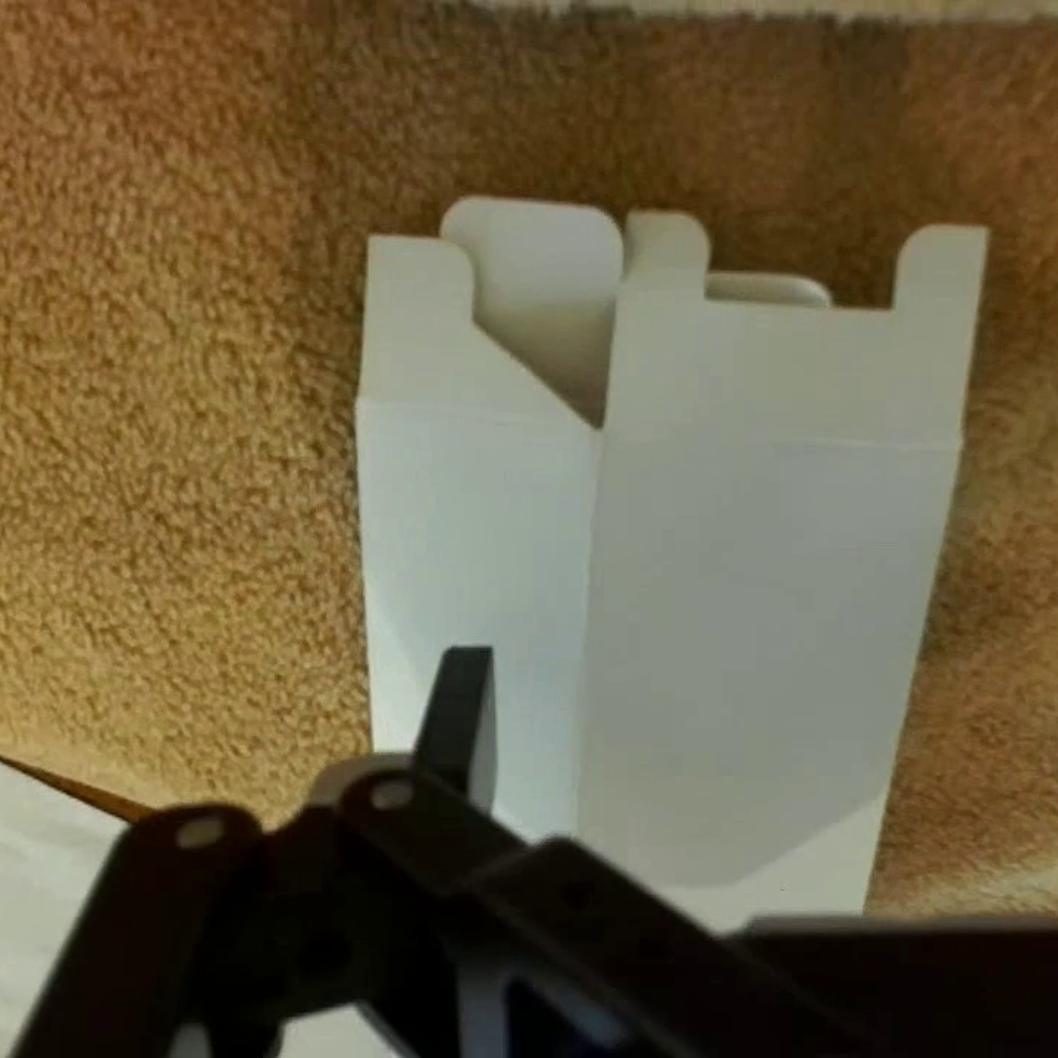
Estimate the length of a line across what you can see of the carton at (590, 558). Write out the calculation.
Actual span ≈ 9.1 cm
Edge pixels: (360, 542), (933, 584)
Apparent span = √((933 − 360)² + (584 − 542)²) = 575 px
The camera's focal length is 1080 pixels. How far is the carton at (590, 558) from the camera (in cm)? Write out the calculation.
Depth = focal length × actual span ÷ apparent span = 1080 × 9.1 ÷ 575 = 17.1 cm
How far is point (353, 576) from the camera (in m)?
0.19
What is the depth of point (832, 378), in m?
0.16
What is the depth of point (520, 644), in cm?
17.5
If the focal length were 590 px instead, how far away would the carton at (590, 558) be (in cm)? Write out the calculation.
Depth = focal length × actual span ÷ apparent span = 590 × 9.1 ÷ 575 = 9.3 cm
